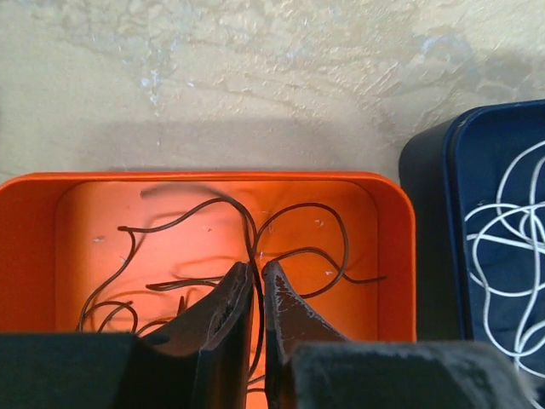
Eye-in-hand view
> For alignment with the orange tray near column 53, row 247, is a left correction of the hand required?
Yes
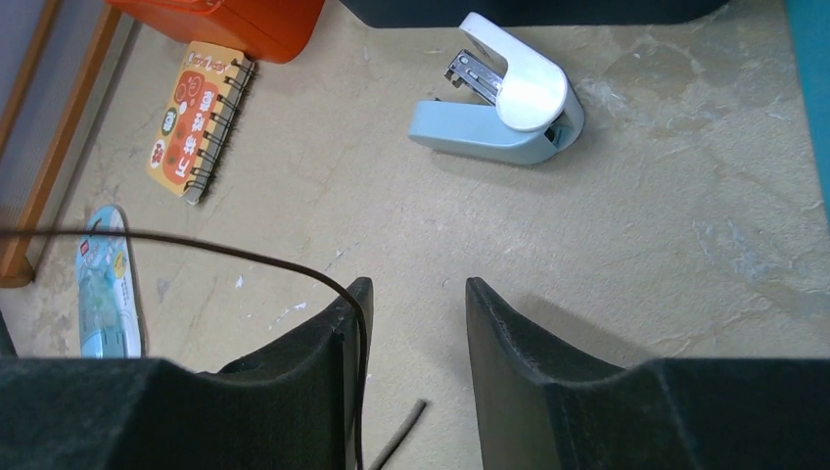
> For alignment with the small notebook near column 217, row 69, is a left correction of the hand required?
Yes
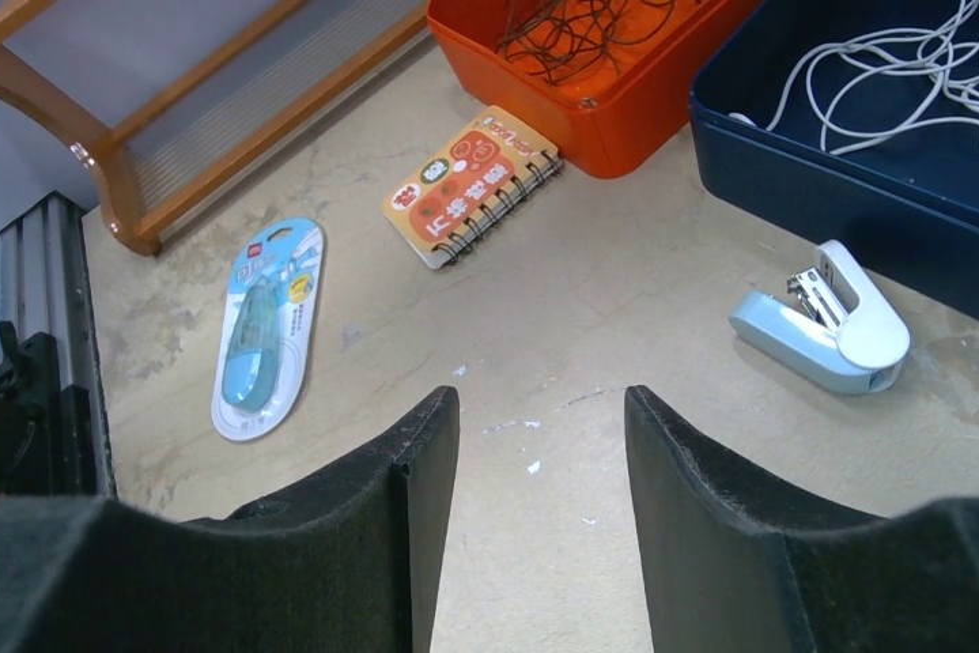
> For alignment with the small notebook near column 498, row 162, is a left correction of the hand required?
Yes
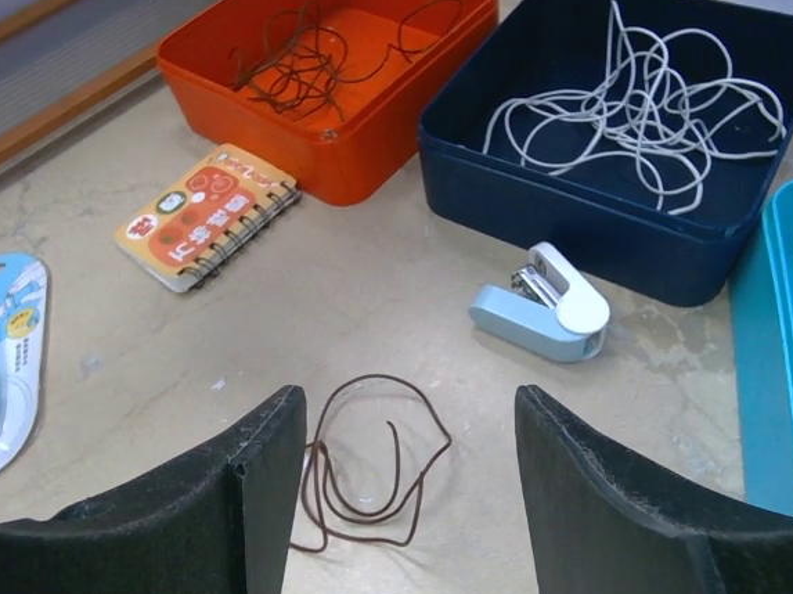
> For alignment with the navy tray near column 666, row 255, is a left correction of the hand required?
No
